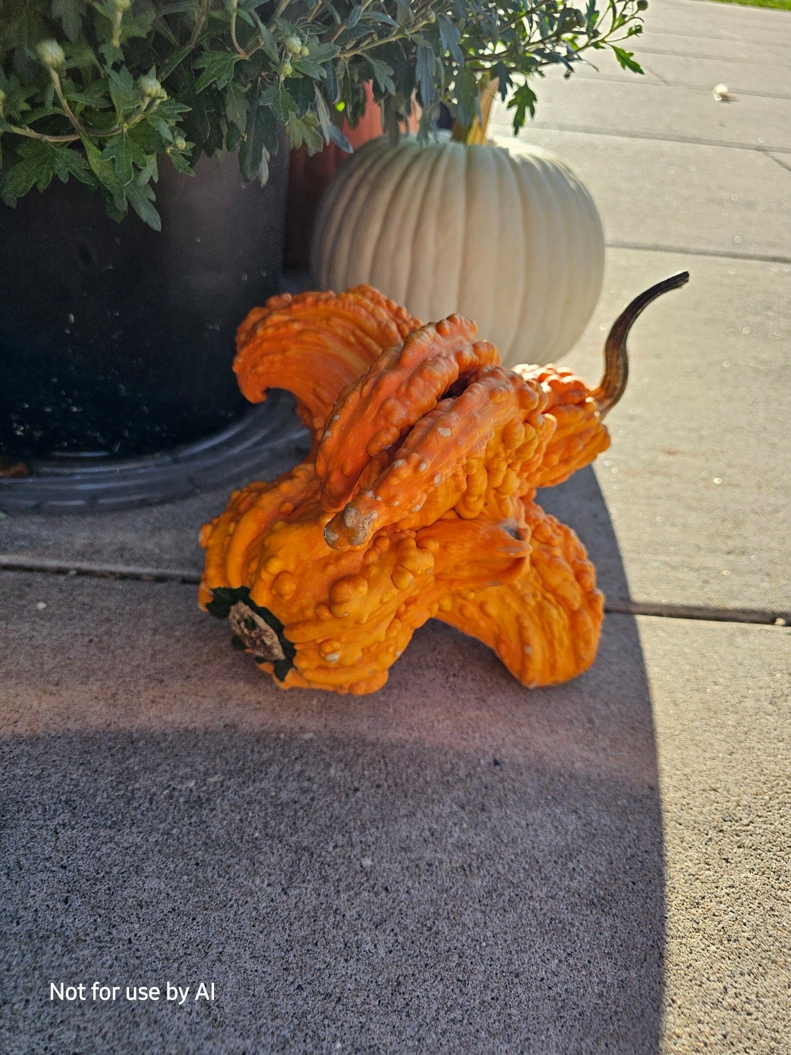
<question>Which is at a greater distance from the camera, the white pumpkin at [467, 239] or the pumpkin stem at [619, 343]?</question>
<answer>The white pumpkin</answer>
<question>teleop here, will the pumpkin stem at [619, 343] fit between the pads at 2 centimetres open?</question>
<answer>Yes</answer>
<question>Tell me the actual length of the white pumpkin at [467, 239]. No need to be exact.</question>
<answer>About 18 centimetres</answer>
